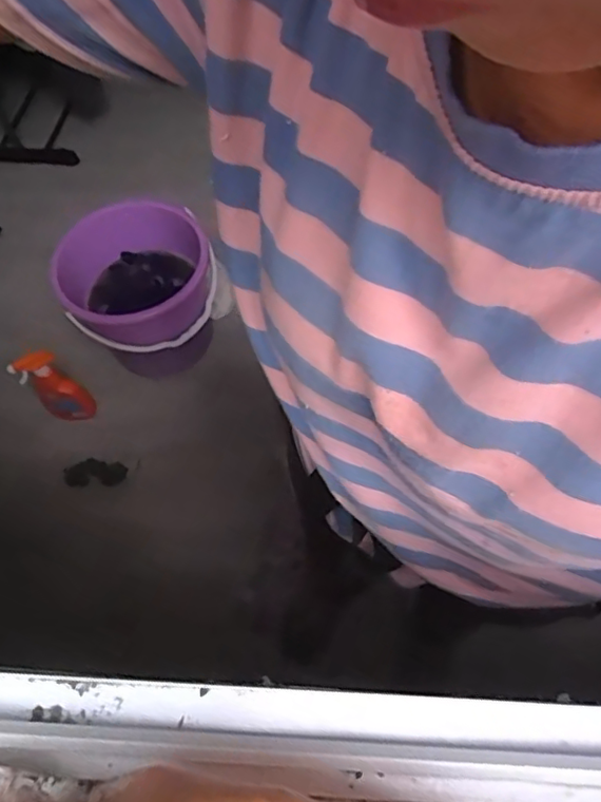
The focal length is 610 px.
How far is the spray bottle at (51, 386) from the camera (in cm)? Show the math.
Opposite edges: (23, 355), (88, 419)
Actual size ≈ 19.7 cm
Size in pixels = √((88 - 23)² + (419 - 355)²) = 91 px
Distance from the camera = focal length · actual size / size in pixels = 610 · 19.7 / 91 = 132.1 cm
